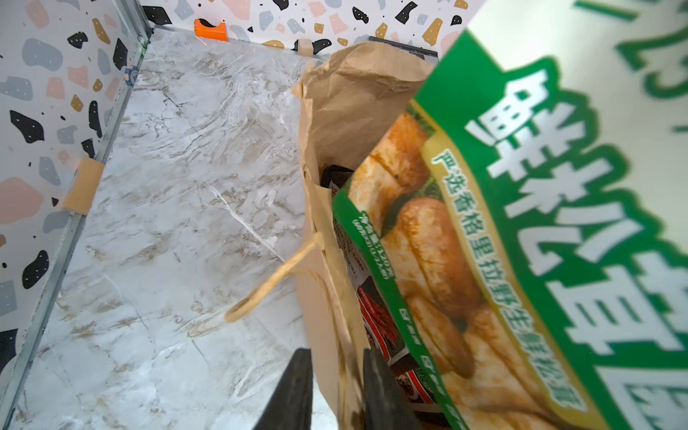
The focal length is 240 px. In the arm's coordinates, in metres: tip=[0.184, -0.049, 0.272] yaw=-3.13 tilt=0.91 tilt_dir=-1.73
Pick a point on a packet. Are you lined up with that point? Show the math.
Packet: at (510, 209)
Going straight down, the gripper lands at: (340, 359)
Error right in the picture ≈ 0.036 m
Error up in the picture ≈ 0.039 m
Picture right, in the arm's axes = (cos(yaw), sin(yaw)) = (cos(-3.13), sin(-3.13)) = (-1.000, -0.012)
Picture up, in the arm's axes = (-sin(yaw), cos(yaw)) = (0.012, -1.000)
Move = error right · picture right + error up · picture up = 0.036 · (-1.000, -0.012) + 0.039 · (0.012, -1.000) = (-0.036, -0.039) m
Target = tip + move = (0.184, -0.049) + (-0.036, -0.039) = (0.148, -0.088) m
Length of the move = √((-0.036)² + (-0.039)²) = 0.053 m
Lined up (within 0.02 m)? 0.053 ≥ 0.02, so no
